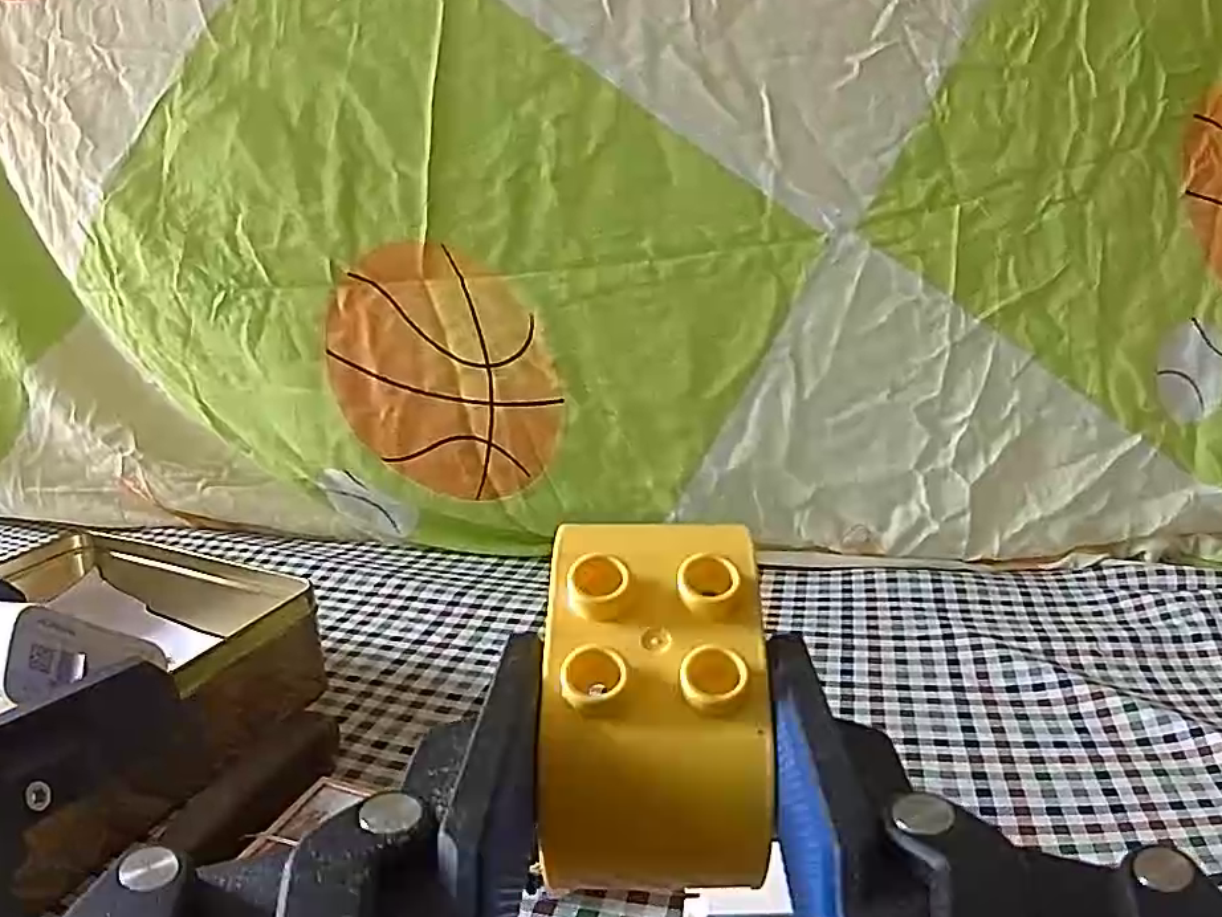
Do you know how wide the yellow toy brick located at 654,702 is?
0.030 meters
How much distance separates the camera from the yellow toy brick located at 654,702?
0.103 meters
